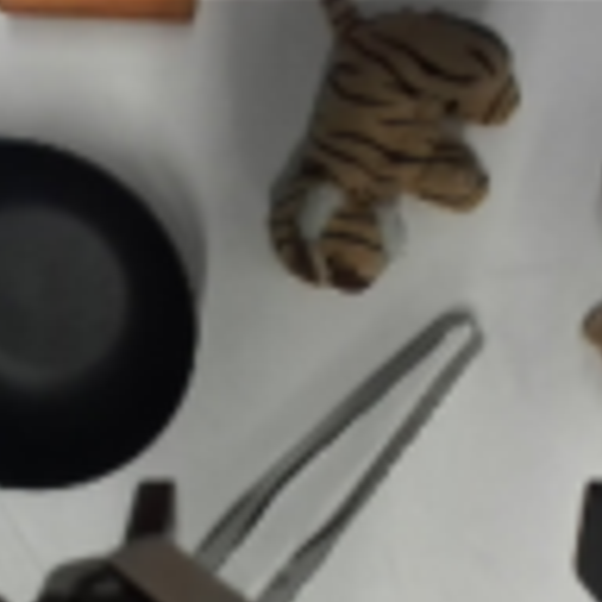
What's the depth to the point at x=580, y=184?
Somewhere near 43.4 cm.
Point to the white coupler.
I can't tell, because I don't see any white coupler.
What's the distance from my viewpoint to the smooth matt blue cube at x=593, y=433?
I'd need a view that shows the smooth matt blue cube, and this one doesn't.
